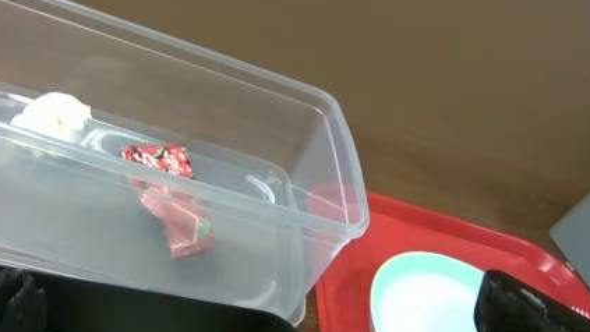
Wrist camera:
| fingertip plane to the red tray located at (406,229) | 0.29m |
| the red wrapper located at (173,207) ahead of fingertips along the gripper's axis | 0.12m |
| camera-to-light blue plate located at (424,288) distance | 0.38m |
| the red tray horizontal side vs hand | Right |
| the red wrapper located at (173,207) left or right of hand | Left |
